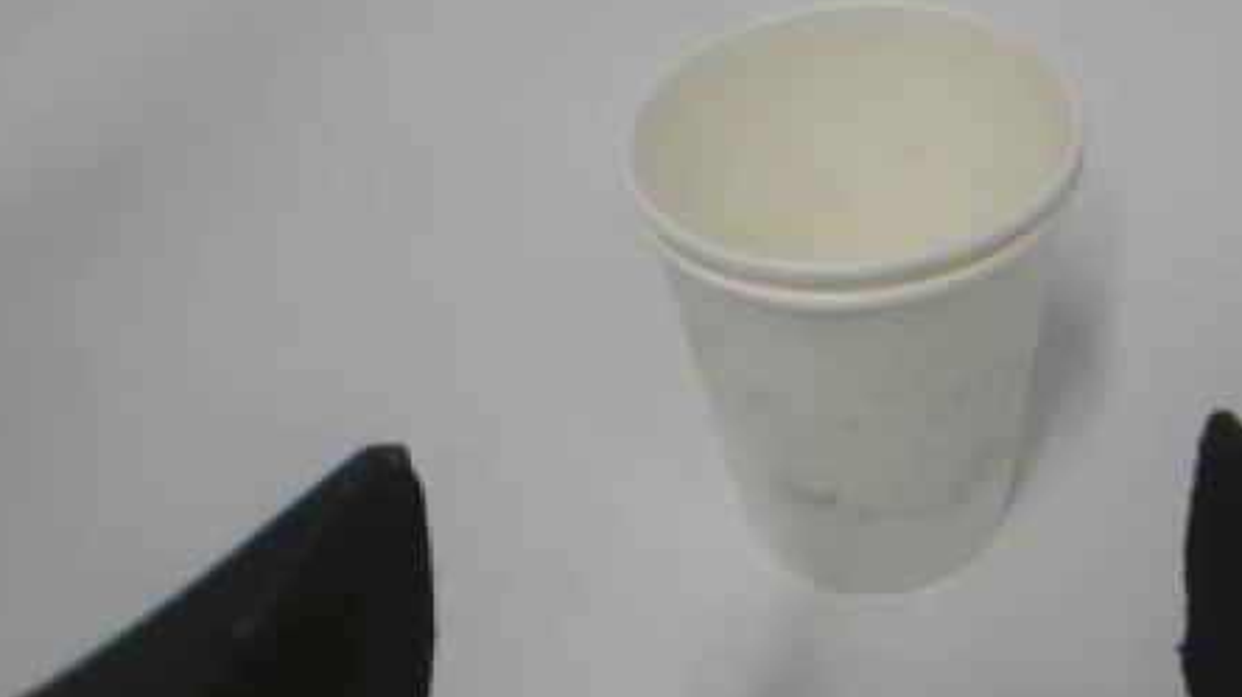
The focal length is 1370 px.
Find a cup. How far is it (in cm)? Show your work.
Position in the image: (854, 174)
Endpoints: (769, 546), (888, 4)
Apparent size = sqrt((888 - 769)^2 + (546 - 4)^2) = 555 px
True size: about 10.1 cm
Depth = focal length * true size / apparent size = 1370 * 10.1 / 555 = 24.9 cm
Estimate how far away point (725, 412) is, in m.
0.230
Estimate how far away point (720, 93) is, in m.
0.247
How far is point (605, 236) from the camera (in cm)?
33.4
